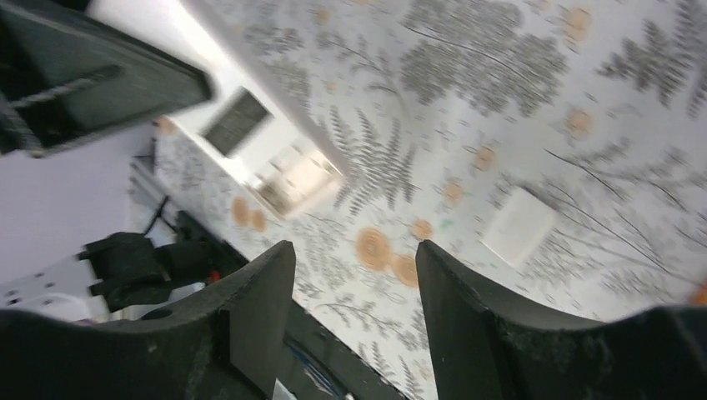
1. Which way to the point at (276, 153) from the tool tip, left or right?
left
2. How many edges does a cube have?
Twelve edges
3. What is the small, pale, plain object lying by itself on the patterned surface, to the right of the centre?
A small white rectangular block
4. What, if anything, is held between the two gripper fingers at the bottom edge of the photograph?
Nothing is held between those two fingers.
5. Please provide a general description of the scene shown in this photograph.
The photograph looks down on a pale surface printed with grey and purple plants and tan spots, with a small white block lying on it. Two black gripper fingers appear along the bottom edge, and a blurred white object with a dark rectangular panel is at the upper left beside black mechanical parts. Part of an orange object is visible at the right edge.
